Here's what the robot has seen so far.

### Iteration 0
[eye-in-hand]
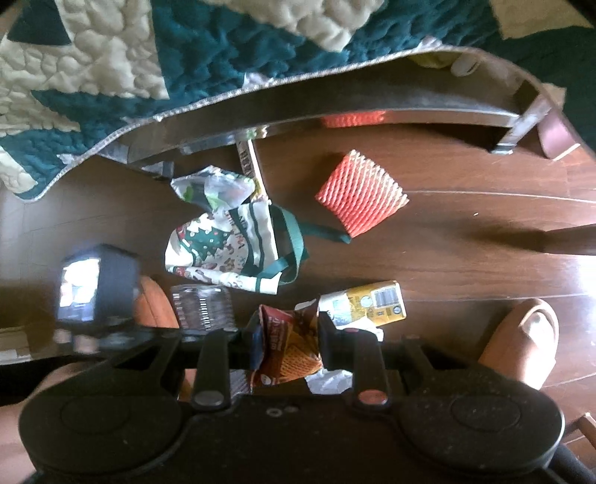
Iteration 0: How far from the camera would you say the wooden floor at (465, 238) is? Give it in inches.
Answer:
12.5 inches
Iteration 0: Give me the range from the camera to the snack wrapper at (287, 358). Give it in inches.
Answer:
4.7 inches

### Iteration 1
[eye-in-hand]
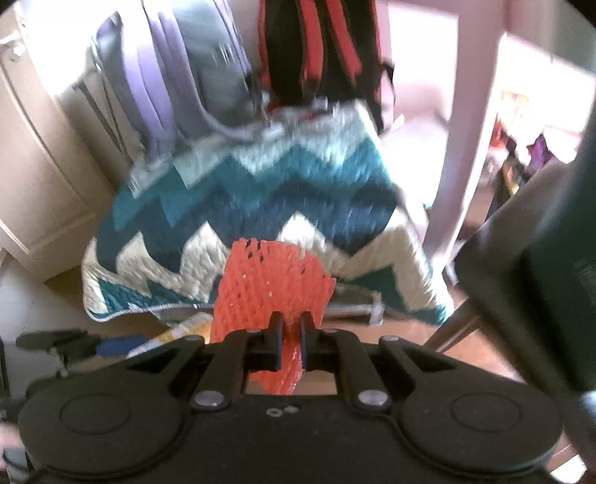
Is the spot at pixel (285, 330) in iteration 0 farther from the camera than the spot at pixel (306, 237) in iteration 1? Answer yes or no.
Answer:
no

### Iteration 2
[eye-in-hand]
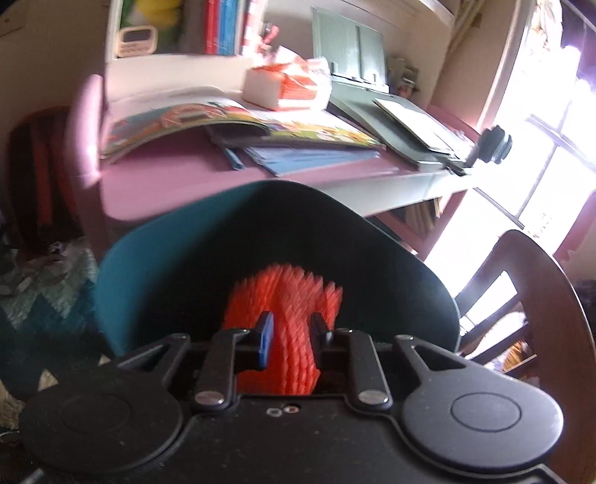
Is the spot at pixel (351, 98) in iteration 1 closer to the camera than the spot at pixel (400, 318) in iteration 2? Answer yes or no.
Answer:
no

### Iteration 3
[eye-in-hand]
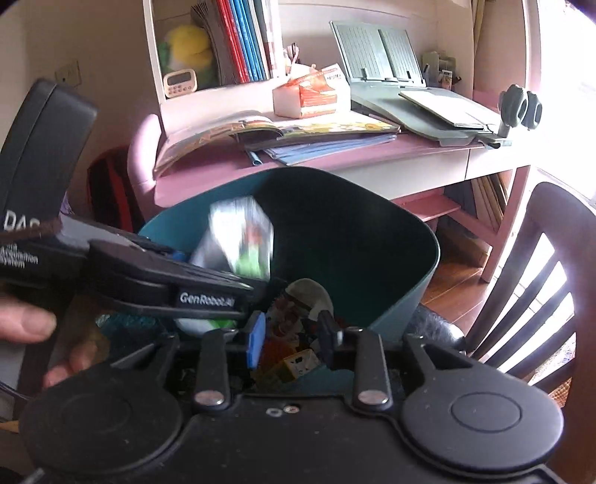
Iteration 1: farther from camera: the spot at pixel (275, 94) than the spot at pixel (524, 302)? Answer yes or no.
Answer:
yes
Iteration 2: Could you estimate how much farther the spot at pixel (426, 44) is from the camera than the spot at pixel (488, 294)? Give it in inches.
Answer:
16.4 inches
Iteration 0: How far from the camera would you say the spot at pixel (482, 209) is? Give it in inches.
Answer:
12.1 inches
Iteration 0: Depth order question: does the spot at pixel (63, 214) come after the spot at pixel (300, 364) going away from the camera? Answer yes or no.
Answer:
yes
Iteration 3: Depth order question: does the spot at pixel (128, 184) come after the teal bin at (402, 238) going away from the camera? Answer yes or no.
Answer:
yes
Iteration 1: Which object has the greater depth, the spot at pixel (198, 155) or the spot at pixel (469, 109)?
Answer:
the spot at pixel (198, 155)
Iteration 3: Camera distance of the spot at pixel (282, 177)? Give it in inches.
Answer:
12.7 inches
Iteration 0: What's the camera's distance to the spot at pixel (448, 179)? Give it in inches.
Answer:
12.7 inches
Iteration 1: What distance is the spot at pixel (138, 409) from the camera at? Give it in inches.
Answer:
1.9 inches
